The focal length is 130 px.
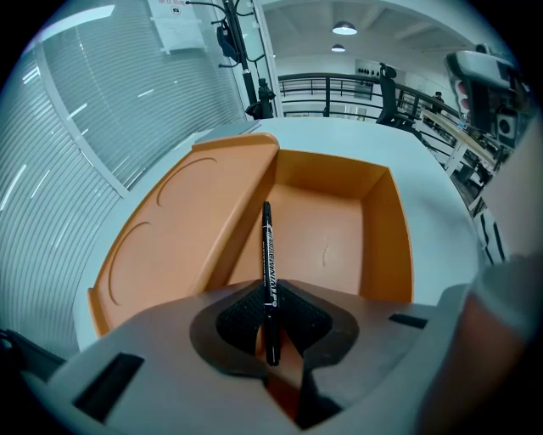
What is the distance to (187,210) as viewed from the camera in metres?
0.10

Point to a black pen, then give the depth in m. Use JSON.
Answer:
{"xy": [266, 263], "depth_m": 0.114}

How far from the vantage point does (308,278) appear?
4.42 inches

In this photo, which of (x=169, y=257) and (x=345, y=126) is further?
(x=345, y=126)

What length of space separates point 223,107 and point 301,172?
1032mm

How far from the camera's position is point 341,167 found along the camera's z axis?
127 millimetres

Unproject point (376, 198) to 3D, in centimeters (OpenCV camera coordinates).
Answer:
(11.7, -2.2, 11.8)

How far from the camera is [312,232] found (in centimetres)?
13.6

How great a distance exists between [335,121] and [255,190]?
44.0cm

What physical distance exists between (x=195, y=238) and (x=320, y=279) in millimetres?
111

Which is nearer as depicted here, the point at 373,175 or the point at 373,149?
the point at 373,175

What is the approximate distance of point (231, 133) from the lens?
0.36 meters

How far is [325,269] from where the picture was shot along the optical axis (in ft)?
0.37

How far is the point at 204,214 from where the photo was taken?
0.09 metres

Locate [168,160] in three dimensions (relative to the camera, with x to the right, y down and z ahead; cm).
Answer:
(-41.1, -23.7, 41.8)

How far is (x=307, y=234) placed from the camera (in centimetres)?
13.6

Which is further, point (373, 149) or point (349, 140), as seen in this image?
point (349, 140)
